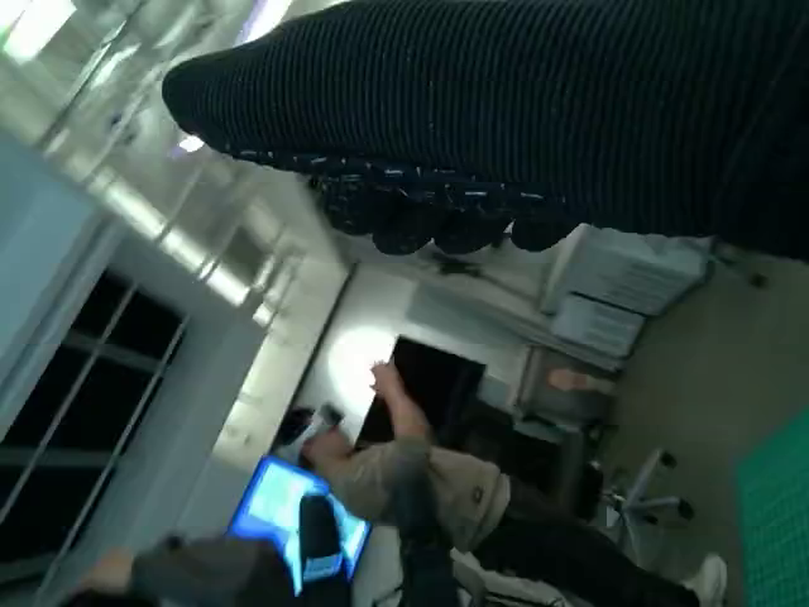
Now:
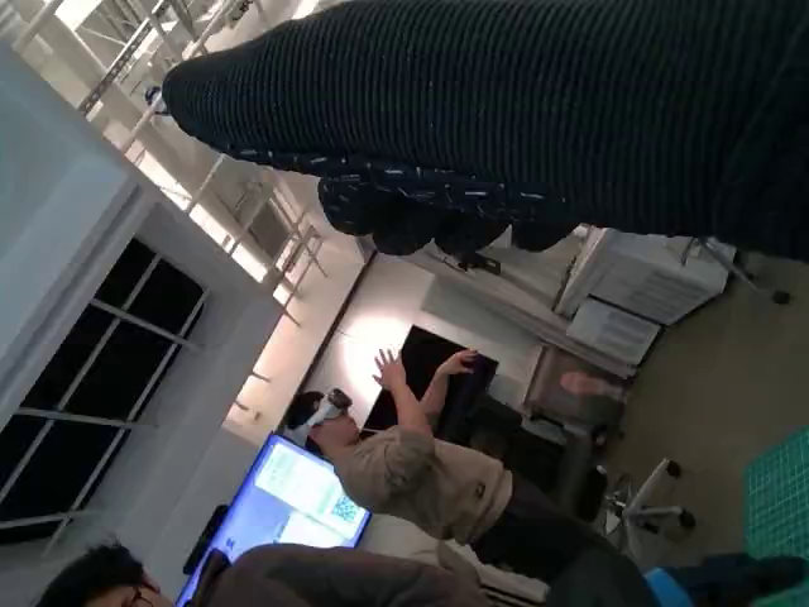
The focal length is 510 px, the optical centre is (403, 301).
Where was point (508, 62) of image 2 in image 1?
on the gripper
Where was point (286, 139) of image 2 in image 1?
on the gripper
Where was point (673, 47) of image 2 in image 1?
on the gripper
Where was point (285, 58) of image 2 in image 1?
on the gripper
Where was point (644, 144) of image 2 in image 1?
on the gripper
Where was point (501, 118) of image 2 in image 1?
on the gripper
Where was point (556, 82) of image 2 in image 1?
on the gripper
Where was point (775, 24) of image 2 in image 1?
on the gripper
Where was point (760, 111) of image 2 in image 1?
on the gripper
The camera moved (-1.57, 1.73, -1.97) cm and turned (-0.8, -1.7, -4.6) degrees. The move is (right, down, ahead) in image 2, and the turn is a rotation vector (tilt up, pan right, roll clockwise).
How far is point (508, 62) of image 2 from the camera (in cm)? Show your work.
Match in image 1: it moves with the camera, so can't triangulate
Estimated depth ≈ 7.0 cm
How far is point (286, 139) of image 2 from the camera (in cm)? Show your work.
Match in image 1: it moves with the camera, so can't triangulate
Estimated depth ≈ 8.6 cm
